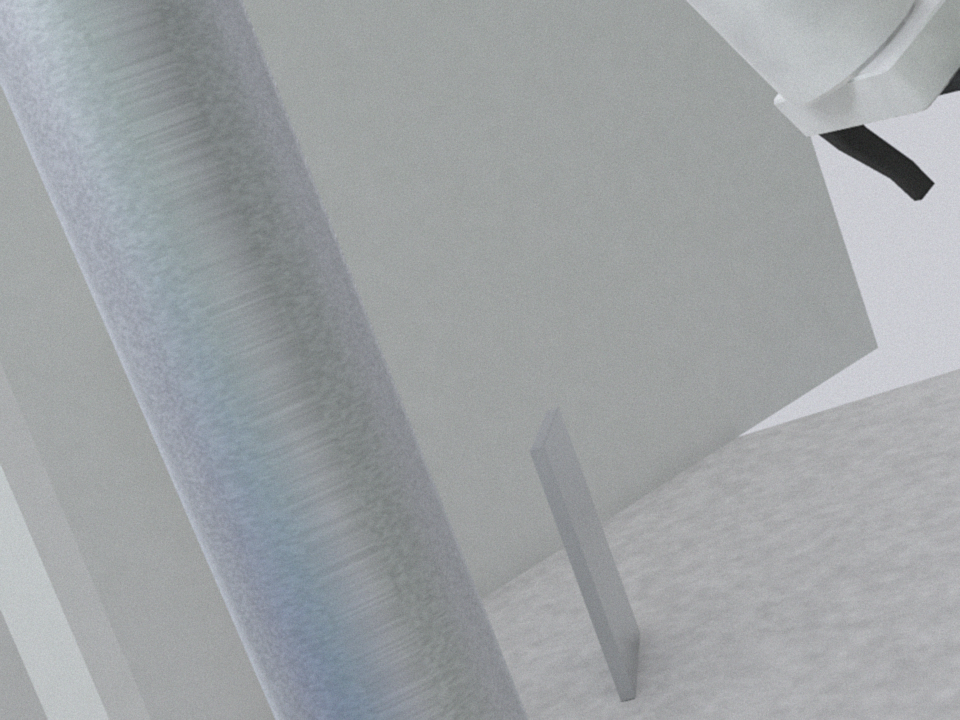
Prompt: What's the distance from my viewpoint to the surface at (722, 57)? Measure in inches.
Response: 187.0 inches

Prompt: Checking: how far is the surface at (78, 301) from my camera right now? Measure in inches.
Response: 125.8 inches

Prompt: Depth reading at the surface at (122, 27)? Measure in inches.
Response: 7.8 inches

Prompt: How distant is the surface at (78, 301) from the surface at (29, 10)? Measure in inches.
Response: 123.7 inches

